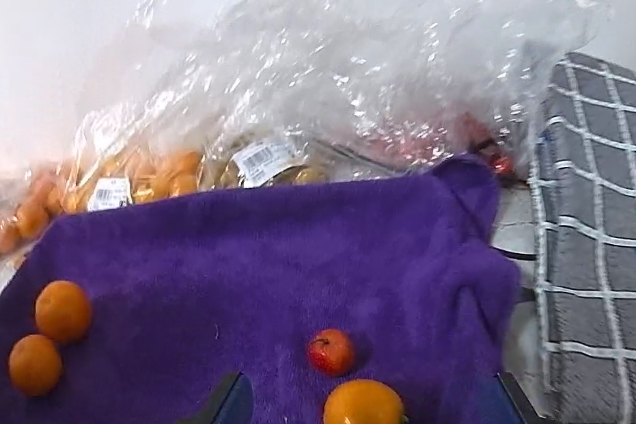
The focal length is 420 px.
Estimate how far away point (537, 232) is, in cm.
24.2
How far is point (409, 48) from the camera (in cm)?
27.0
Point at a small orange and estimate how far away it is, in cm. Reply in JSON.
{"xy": [361, 414], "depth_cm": 16.4}
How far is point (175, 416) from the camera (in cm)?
19.6
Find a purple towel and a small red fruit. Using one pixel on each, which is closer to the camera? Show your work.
Purple towel: pixel (202, 287), depth: about 26.5 cm
Small red fruit: pixel (331, 355), depth: about 20.0 cm
Depths: 20.0 < 26.5
Closer: small red fruit
